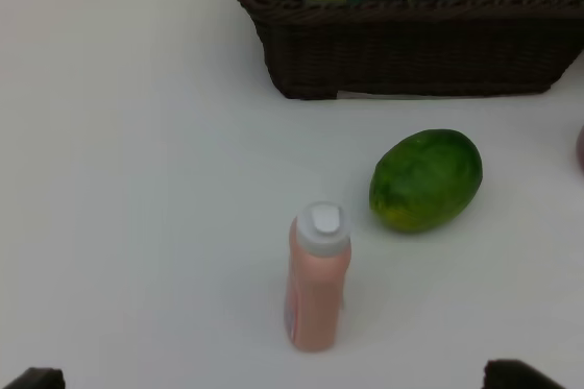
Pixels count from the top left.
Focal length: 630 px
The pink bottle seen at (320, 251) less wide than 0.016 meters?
no
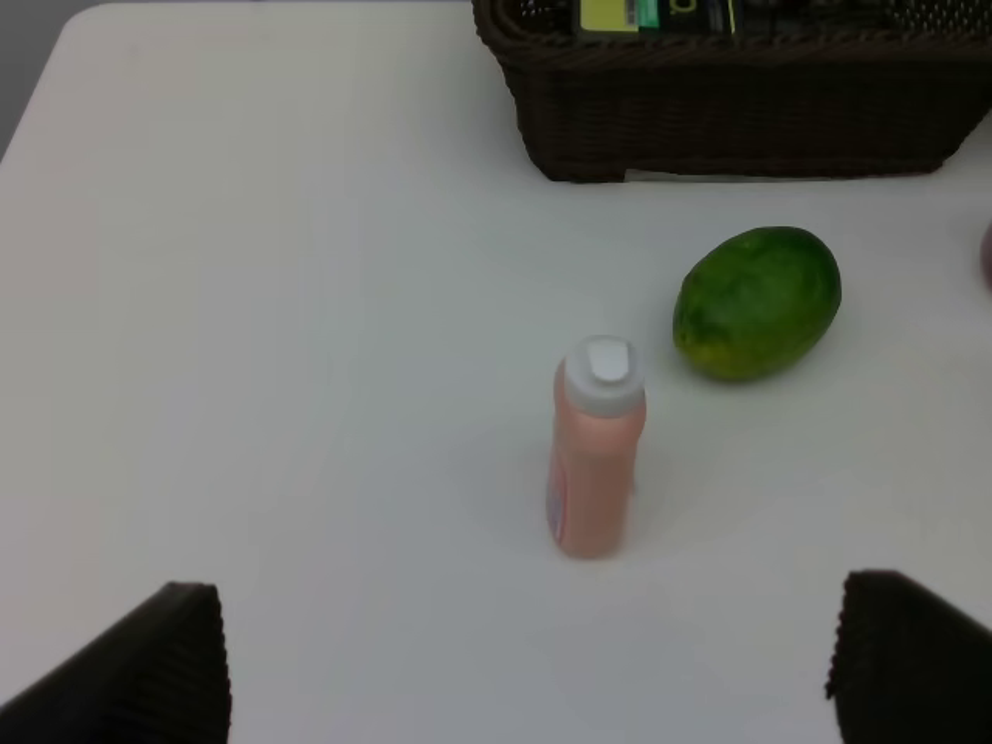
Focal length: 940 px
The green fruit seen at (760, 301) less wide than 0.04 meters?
no
